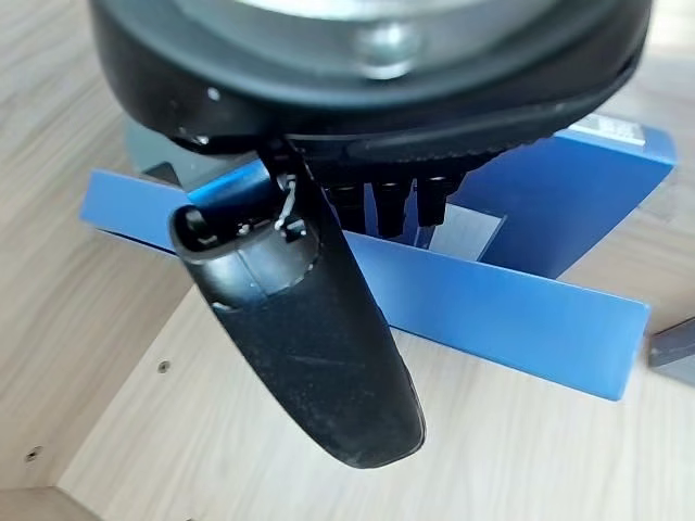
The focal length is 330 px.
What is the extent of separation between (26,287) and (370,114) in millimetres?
282

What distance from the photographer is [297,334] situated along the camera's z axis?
0.07 metres

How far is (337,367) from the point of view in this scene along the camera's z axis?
2.78 inches

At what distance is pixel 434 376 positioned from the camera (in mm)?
283

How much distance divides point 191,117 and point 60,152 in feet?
0.76

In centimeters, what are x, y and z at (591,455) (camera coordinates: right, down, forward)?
(18.7, 14.2, 24.9)

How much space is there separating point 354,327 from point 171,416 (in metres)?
0.32

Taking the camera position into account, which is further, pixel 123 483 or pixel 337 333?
pixel 123 483

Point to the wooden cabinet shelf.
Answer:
[272, 455]

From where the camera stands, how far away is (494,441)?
0.847 feet

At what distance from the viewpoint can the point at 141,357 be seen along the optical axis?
1.103 ft

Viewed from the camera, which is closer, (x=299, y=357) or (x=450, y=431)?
(x=299, y=357)

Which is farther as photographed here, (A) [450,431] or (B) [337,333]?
(A) [450,431]

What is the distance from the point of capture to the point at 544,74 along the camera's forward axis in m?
0.05

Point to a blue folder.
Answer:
(520, 316)

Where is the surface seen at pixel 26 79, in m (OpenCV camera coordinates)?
(-0.182, -0.108, 0.184)

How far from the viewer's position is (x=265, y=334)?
0.06m

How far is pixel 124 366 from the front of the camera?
0.32m

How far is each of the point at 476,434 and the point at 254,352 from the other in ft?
0.84
